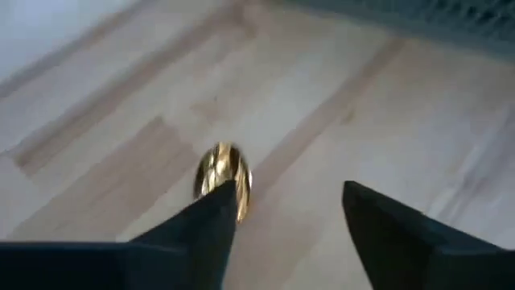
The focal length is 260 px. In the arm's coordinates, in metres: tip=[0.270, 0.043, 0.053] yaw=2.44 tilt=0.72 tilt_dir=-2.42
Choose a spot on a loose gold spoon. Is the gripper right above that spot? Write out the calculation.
Loose gold spoon: pixel (224, 168)
Where the gripper would land: (262, 213)
Error right in the image: about -0.027 m
Error up in the image: about 0.027 m
Image right, in the arm's axes = (cos(yaw), sin(yaw)) = (cos(2.44), sin(2.44)) = (-0.764, 0.645)
Image up, in the arm's axes = (-sin(yaw), cos(yaw)) = (-0.645, -0.764)
Move = error right * image right + error up * image up = -0.027 * (-0.764, 0.645) + 0.027 * (-0.645, -0.764) = (0.003, -0.038) m
Target = tip + move = (0.270, 0.043) + (0.003, -0.038) = (0.273, 0.005) m
Length of the move = sqrt(0.003^2 + (-0.038)^2) = 0.038 m
Lined up (within 0.02 m)? 0.038 >= 0.02, so no
